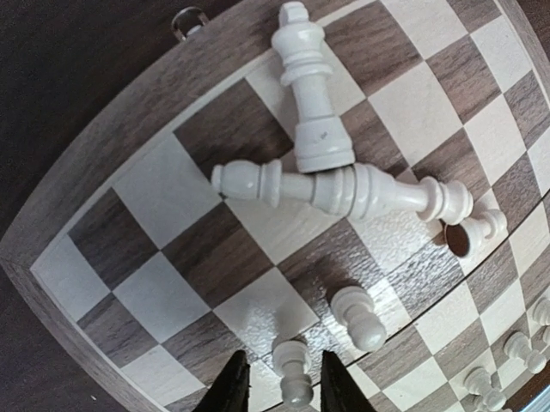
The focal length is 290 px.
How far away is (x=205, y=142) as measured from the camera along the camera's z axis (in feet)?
0.30

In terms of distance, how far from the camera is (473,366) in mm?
124

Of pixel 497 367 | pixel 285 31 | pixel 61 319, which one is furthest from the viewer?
pixel 497 367

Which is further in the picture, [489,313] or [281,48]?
[489,313]

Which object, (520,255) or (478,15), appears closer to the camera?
(478,15)

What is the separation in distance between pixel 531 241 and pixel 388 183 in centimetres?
10.1

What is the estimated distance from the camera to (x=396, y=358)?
11.6cm

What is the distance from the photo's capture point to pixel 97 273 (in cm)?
9.9

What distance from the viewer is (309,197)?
86mm

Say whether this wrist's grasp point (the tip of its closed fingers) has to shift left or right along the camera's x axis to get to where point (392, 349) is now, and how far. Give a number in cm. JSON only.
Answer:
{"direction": "right", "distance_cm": 4.8}

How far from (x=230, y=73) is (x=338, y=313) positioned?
0.09 meters

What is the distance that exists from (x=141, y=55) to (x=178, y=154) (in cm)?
5.9

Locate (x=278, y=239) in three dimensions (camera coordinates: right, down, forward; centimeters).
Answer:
(-0.1, 0.9, 10.1)

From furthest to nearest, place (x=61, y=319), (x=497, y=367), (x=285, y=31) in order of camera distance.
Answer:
(x=497, y=367)
(x=61, y=319)
(x=285, y=31)

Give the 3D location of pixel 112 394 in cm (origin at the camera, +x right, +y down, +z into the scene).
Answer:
(-8.8, 9.2, 11.1)

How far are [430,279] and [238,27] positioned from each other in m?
0.12

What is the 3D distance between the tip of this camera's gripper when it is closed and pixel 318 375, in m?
0.03

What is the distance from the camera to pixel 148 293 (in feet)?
0.33

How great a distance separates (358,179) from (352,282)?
0.04m

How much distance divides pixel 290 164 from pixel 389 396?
12.4 cm

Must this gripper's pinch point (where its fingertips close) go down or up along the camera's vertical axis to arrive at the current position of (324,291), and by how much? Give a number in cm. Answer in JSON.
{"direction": "up", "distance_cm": 2.4}

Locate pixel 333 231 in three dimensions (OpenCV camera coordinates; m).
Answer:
(0.018, 0.006, 0.101)

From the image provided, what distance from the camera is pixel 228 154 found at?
0.09m

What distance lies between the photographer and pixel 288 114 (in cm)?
9.3

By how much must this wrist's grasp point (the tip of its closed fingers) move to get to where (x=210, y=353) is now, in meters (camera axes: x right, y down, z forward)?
(-0.031, 0.005, 0.015)

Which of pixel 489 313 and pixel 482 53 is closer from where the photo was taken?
pixel 482 53

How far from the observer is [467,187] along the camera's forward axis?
10.2 cm
